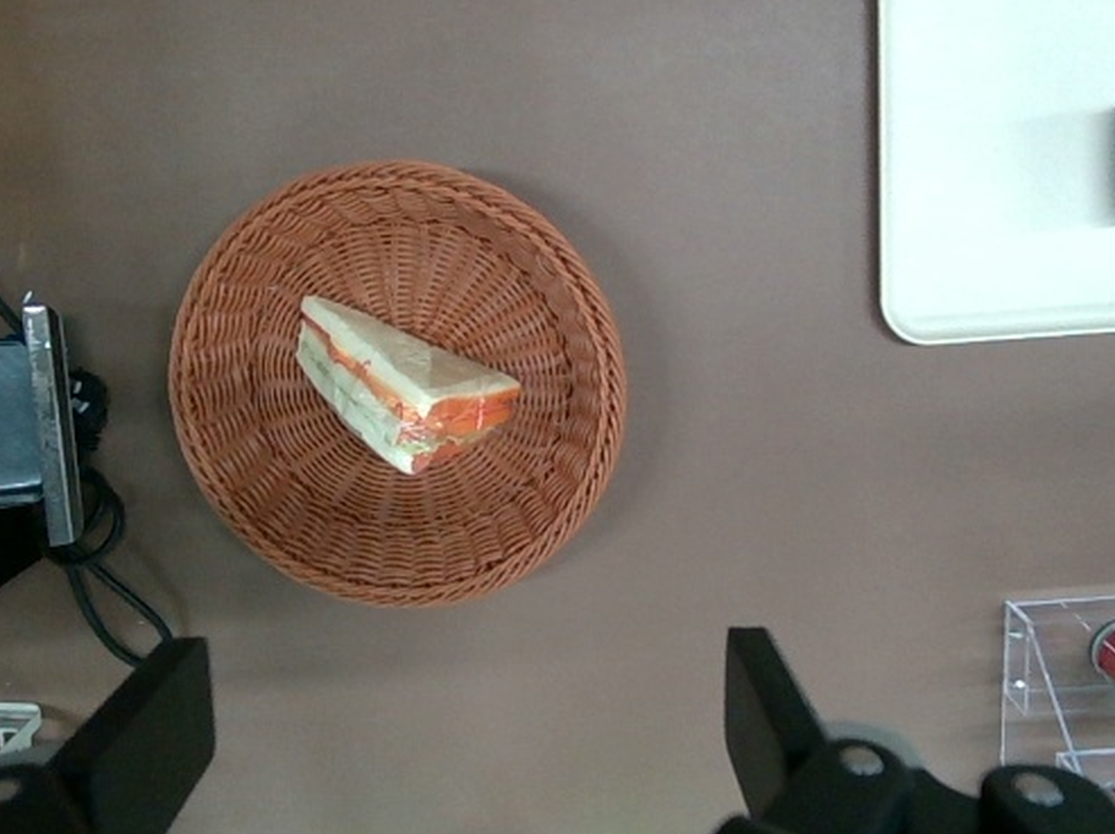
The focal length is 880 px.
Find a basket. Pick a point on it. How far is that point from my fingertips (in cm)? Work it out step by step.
Where the fingertips would meet: at (524, 631), depth ~ 16.3 cm
Basket: at (539, 520), depth ~ 59.6 cm
Ahead = object depth - fingertip depth = 59.6 - 16.3 = 43.3 cm
Right of the fingertips ~ -2.2 cm
Down from the fingertips ~ 6.3 cm
Straight-line distance = sqrt(ahead**2 + right**2 + down**2) = sqrt(43.3**2 + (-2.2)**2 + 6.3**2) = 43.8 cm
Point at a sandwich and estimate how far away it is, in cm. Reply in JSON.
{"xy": [403, 387], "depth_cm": 49.8}
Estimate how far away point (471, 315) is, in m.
0.594
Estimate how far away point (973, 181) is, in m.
0.591
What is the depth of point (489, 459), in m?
0.618
